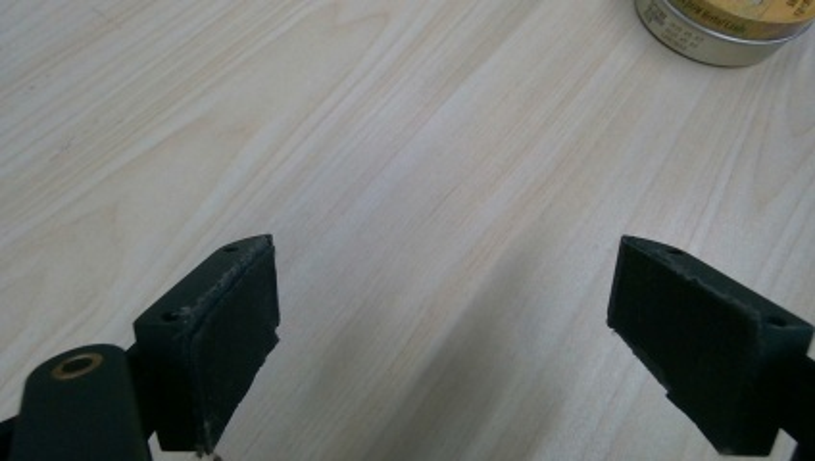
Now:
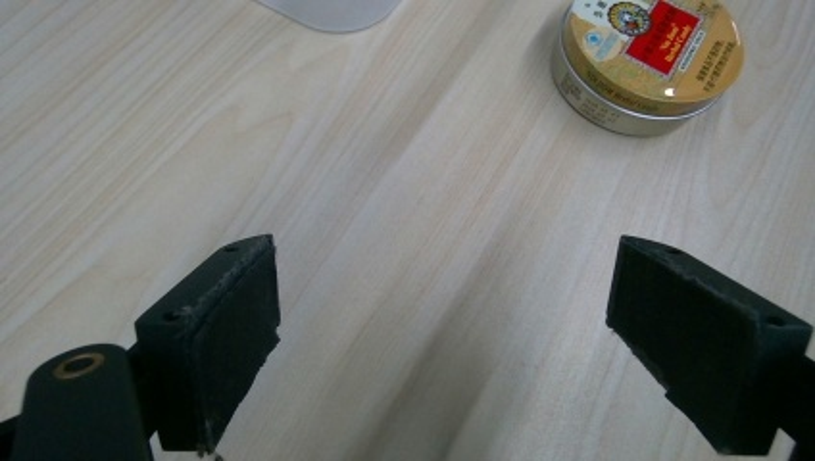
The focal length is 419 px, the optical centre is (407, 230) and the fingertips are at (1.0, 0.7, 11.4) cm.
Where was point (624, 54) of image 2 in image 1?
out of view
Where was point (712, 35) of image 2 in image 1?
out of view
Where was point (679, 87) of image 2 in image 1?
[769, 9]
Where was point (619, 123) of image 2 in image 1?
[702, 49]
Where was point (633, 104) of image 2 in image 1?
[720, 24]
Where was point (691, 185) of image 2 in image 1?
[764, 129]
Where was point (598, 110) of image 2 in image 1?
[681, 34]
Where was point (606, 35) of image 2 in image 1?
out of view
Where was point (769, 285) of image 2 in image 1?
out of view
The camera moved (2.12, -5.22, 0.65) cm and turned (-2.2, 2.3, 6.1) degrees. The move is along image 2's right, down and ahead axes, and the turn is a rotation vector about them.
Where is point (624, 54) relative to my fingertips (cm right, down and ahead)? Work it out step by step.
Same point in image 1: out of view, so can't triangulate
Estimated depth ≈ 16.1 cm
Right of the camera ≈ 8.4 cm
Down from the camera ≈ -6.9 cm
Offset = (right, down, depth) - fingertips = (8.4, -6.9, 16.1) - (1.0, 0.7, 11.4) = (7.4, -7.6, 4.7) cm
Would closing now pinch that exact spot? no
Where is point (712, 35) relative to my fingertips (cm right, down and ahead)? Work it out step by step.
Same point in image 1: out of view, so can't triangulate
Estimated depth ≈ 16.7 cm
Right of the camera ≈ 12.3 cm
Down from the camera ≈ -7.9 cm
Offset = (right, down, depth) - fingertips = (12.3, -7.9, 16.7) - (1.0, 0.7, 11.4) = (11.3, -8.6, 5.3) cm
Would closing now pinch that exact spot? no
